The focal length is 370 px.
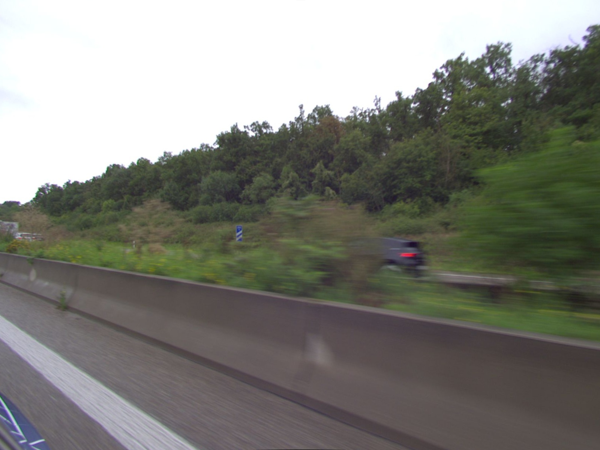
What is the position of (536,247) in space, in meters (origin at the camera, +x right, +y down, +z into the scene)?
(2.22, 0.20, 3.49)

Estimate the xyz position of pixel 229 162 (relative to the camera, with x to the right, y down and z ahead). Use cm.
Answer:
(-1222, -1055, 6485)

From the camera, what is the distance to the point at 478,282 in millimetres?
3608

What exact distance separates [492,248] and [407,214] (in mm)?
29535

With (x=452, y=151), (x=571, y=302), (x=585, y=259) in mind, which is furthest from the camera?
(x=452, y=151)

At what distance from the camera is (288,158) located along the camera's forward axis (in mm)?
59296

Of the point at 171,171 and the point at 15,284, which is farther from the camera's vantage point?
the point at 171,171

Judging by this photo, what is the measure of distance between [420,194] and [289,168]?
21210 millimetres

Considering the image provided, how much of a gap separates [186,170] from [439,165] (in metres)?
49.5

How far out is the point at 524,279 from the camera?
3.60 m

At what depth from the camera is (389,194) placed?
4270 cm

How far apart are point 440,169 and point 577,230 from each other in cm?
3682

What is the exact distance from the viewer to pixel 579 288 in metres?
2.88

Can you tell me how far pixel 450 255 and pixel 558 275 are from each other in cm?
160

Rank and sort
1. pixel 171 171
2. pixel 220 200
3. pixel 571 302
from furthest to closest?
pixel 171 171
pixel 220 200
pixel 571 302

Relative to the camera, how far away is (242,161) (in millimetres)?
62504

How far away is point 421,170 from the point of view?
122ft

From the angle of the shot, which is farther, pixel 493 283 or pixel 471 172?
pixel 471 172

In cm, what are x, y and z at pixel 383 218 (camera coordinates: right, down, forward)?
(858, -65, 3838)

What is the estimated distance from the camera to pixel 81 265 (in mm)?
7480

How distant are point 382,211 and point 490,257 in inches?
1427

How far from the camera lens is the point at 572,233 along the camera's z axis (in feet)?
10.5

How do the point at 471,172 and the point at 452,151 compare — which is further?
the point at 452,151
